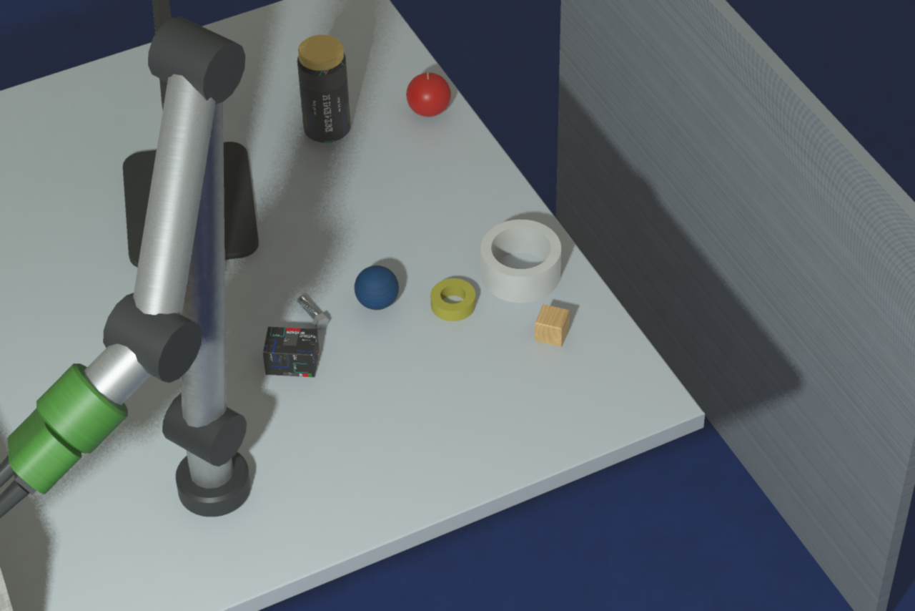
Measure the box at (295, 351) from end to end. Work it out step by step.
Real size ≈ 6.8 cm
Edge pixels: (263, 350), (318, 353)
Size in the image = √((318 − 263)² + (353 − 350)²) = 55 px
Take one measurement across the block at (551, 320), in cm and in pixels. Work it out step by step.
Real size ≈ 4.6 cm
Edge pixels: (547, 343), (555, 307)
Size in the image = √((555 − 547)² + (343 − 307)²) = 37 px
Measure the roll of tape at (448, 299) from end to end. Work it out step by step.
Real size ≈ 5.6 cm
Edge pixels: (430, 299), (475, 299)
Size in the image = 475 − 430 = 45 px
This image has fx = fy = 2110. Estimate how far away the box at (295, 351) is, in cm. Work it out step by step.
Depth = focal length × real size / size in the image = 2110 × 6.8 / 55 = 260.9 cm
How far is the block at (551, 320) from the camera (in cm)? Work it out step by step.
Depth = focal length × real size / size in the image = 2110 × 4.6 / 37 = 262.3 cm
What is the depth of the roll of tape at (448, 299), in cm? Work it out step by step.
Depth = focal length × real size / size in the image = 2110 × 5.6 / 45 = 262.6 cm
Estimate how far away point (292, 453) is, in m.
2.53
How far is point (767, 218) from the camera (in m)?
3.00
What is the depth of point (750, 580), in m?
3.22
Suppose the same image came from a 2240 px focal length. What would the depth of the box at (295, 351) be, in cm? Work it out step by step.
Depth = focal length × real size / size in the image = 2240 × 6.8 / 55 = 276.9 cm
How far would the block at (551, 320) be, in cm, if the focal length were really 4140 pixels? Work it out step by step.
Depth = focal length × real size / size in the image = 4140 × 4.6 / 37 = 514.7 cm
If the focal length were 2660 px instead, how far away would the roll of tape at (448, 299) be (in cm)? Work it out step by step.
Depth = focal length × real size / size in the image = 2660 × 5.6 / 45 = 331.0 cm
